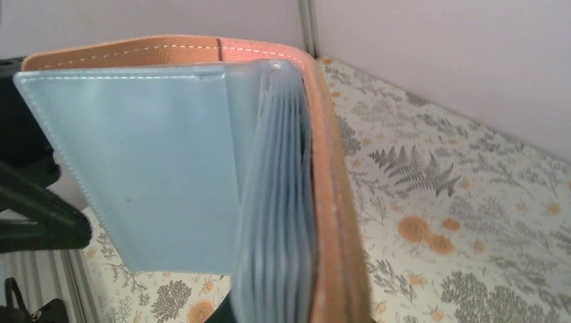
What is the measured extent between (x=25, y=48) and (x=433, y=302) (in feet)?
2.265

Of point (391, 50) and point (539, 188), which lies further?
point (391, 50)

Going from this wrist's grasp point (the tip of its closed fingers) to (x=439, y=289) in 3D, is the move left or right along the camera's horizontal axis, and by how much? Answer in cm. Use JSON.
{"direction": "right", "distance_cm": 20.2}

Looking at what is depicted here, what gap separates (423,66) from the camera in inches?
22.55

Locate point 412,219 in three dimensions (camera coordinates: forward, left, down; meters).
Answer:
(0.450, -0.196, 0.087)

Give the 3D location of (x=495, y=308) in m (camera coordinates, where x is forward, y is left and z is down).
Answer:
(0.358, -0.262, 0.181)

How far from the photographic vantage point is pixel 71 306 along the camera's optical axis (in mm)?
458

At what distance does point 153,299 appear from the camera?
1.450 feet

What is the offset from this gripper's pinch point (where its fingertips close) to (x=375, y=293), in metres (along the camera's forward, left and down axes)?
(0.298, -0.119, 0.143)

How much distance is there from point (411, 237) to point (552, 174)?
254 mm

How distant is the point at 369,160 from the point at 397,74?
0.769 ft

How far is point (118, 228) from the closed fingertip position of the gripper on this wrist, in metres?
0.072

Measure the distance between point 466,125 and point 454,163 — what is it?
100 mm

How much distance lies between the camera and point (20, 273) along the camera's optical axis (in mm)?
511

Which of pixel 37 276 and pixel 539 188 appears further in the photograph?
pixel 37 276

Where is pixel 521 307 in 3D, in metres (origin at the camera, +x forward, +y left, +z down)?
(0.354, -0.290, 0.177)

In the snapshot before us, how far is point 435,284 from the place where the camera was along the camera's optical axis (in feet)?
1.267

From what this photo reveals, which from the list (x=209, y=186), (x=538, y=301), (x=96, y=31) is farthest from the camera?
(x=96, y=31)

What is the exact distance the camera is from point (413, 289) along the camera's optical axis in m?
0.389

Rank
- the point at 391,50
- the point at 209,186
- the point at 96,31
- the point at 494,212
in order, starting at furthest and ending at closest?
the point at 391,50 > the point at 96,31 > the point at 494,212 > the point at 209,186

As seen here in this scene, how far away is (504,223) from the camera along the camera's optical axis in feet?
1.382

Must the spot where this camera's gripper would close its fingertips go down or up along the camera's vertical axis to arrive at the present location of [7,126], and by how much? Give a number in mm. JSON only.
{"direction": "up", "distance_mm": 53}

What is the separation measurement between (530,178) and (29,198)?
0.599 metres

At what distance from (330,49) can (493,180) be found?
0.491 meters

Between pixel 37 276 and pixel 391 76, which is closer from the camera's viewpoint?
pixel 37 276

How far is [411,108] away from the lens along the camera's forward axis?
1.970ft

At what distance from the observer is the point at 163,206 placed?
0.360 feet
